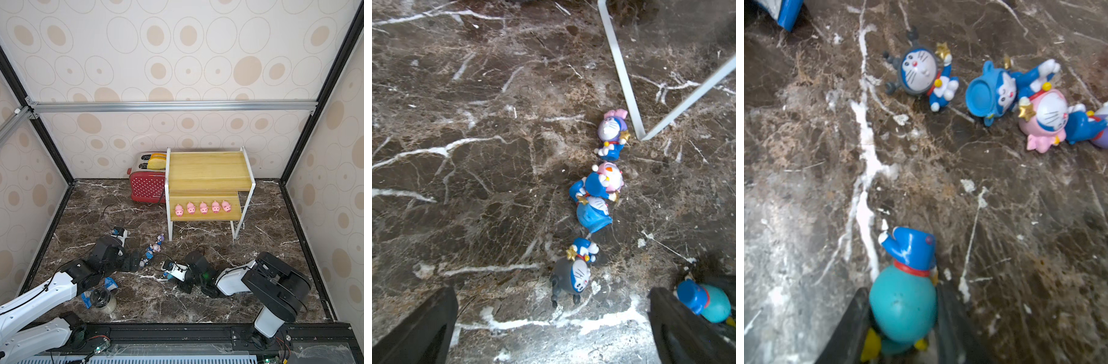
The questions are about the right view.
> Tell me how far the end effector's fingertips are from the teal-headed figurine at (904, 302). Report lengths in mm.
19
